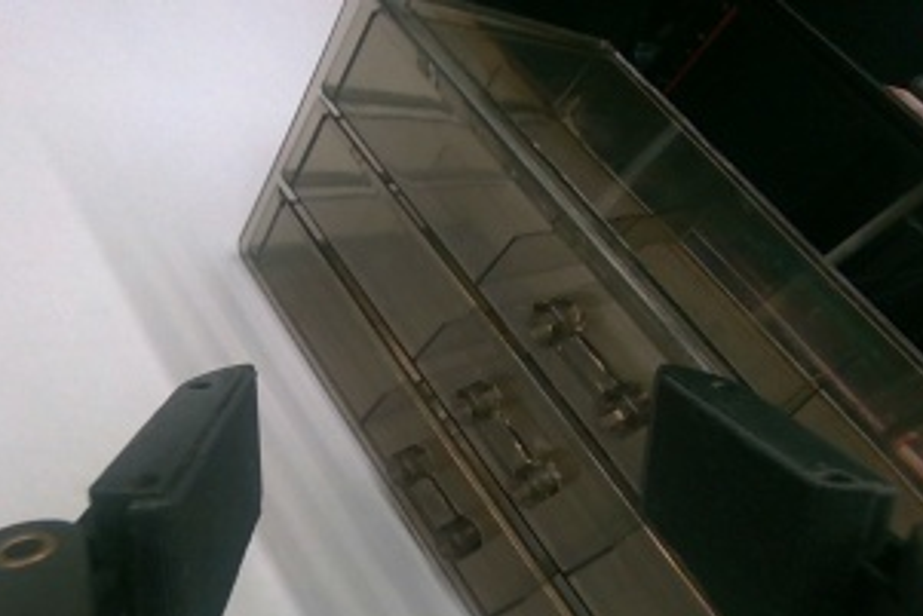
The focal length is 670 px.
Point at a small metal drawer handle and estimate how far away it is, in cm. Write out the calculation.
Pixel: (559, 323)
Edge pixels: (539, 301), (637, 427)
Apparent size = √((637 − 539)² + (427 − 301)²) = 160 px
Real size ≈ 3.4 cm
Depth = focal length × real size / apparent size = 670 × 3.4 / 160 = 14.2 cm
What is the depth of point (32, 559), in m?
0.064
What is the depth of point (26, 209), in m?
0.209
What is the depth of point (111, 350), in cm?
19.5
